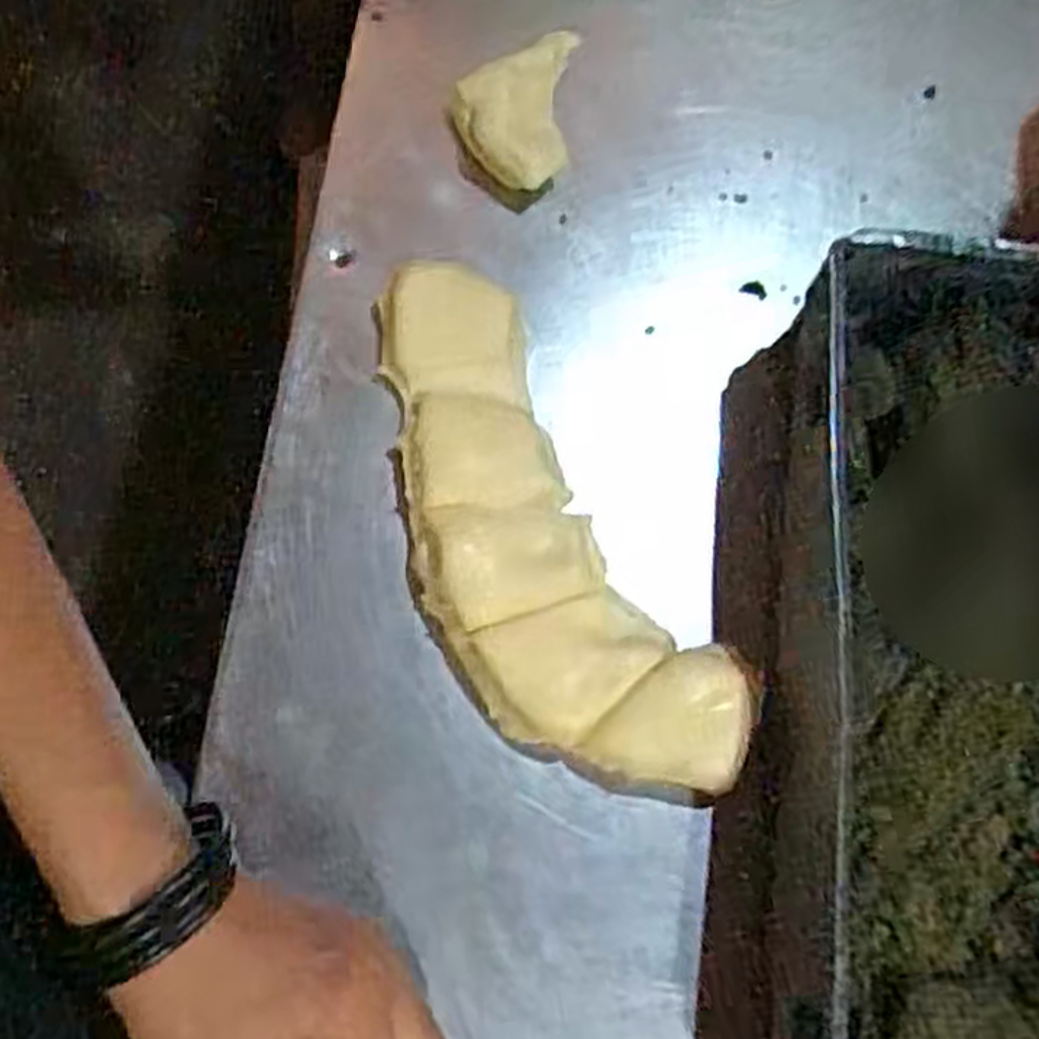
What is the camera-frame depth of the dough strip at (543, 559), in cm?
43.0
